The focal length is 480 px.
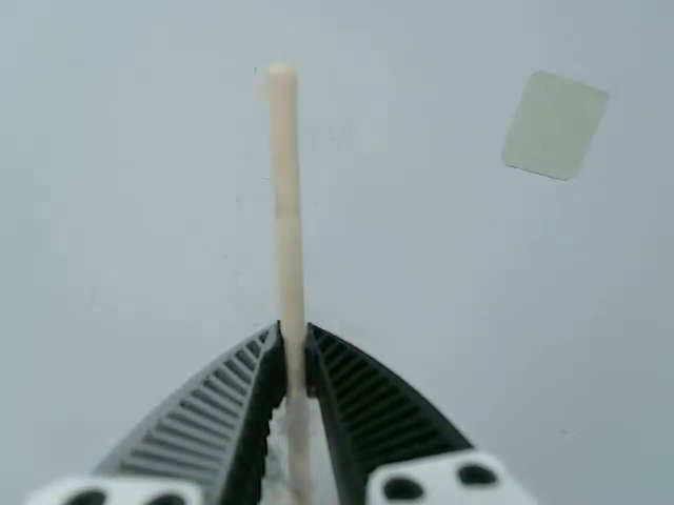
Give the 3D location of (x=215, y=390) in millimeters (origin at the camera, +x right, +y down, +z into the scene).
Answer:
(-22, 28, 95)

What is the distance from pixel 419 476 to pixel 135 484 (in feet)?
0.138

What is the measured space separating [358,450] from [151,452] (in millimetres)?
35

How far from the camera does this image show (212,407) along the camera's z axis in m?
0.091

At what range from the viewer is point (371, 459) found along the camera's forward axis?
0.082m

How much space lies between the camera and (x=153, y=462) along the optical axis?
79mm

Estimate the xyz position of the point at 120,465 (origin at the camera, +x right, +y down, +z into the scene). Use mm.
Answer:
(-34, 35, 78)

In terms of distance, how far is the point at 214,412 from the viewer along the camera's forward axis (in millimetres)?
89

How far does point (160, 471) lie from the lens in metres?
0.077

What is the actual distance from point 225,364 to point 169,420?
1.8cm

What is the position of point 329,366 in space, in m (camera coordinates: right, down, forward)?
(0.000, 0.026, 0.106)

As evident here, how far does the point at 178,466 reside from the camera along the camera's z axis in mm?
78

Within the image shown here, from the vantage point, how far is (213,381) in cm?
9.8

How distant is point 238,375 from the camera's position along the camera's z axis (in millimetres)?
100

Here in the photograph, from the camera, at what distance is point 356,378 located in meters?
0.101
